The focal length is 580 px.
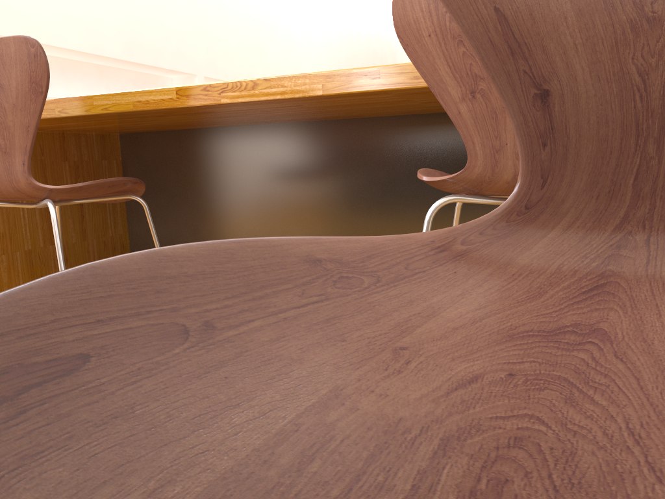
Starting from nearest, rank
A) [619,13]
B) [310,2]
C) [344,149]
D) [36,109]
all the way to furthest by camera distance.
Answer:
[619,13], [36,109], [344,149], [310,2]

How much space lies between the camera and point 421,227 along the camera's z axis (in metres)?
1.90

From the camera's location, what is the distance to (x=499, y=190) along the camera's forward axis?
0.87 metres

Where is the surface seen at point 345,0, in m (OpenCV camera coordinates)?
(0.16, -3.12, 7.22)

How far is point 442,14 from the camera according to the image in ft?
2.64

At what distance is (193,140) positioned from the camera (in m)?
2.17

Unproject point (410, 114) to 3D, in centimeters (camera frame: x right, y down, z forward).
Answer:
(25, -43, 186)

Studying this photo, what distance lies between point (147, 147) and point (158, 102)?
3.16 ft

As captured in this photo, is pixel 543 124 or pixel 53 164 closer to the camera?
pixel 543 124

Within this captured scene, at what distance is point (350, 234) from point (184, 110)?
31.2 inches

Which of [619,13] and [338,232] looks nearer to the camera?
[619,13]

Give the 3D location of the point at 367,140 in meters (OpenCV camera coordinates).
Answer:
(0.12, -0.37, 1.92)

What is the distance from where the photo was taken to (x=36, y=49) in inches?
44.5

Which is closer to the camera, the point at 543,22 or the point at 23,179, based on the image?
the point at 543,22

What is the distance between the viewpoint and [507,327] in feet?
0.65

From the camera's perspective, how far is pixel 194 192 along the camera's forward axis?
220cm

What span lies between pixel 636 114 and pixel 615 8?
5cm

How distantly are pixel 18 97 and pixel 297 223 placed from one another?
1056 mm

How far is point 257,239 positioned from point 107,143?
2.22m

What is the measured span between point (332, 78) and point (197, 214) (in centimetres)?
118

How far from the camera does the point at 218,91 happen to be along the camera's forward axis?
128 cm

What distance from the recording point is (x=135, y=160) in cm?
228

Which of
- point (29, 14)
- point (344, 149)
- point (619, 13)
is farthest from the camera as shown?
point (29, 14)
